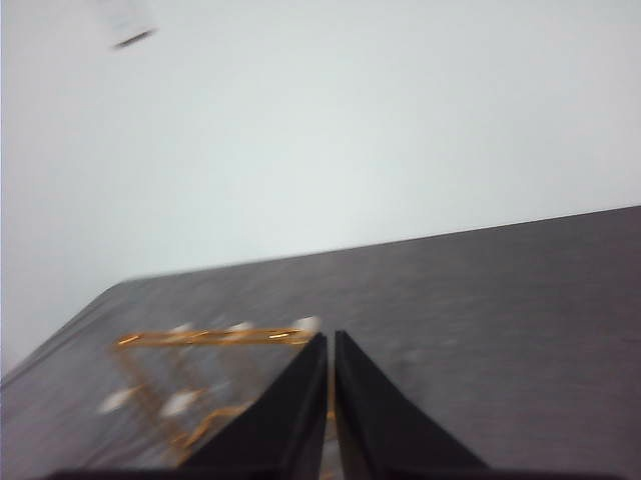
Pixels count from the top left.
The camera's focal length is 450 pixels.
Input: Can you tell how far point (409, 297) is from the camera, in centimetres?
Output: Around 66.3 cm
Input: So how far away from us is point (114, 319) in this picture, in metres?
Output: Around 0.922 m
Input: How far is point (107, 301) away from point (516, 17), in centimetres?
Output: Around 96.2 cm
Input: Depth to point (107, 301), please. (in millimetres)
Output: Around 1021 mm
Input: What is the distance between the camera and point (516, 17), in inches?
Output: Around 24.3 in
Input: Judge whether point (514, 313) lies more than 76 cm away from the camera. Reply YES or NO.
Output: NO
